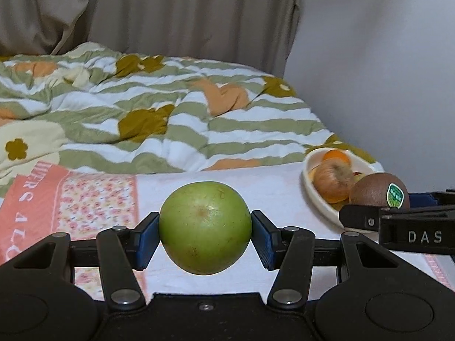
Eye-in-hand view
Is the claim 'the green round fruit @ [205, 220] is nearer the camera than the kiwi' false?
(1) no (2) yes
(1)
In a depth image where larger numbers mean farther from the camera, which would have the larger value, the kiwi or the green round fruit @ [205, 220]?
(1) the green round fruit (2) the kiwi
(2)
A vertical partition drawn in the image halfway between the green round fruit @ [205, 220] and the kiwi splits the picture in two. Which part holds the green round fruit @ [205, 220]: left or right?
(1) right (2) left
(2)
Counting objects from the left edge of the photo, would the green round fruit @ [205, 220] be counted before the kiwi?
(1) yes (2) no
(1)
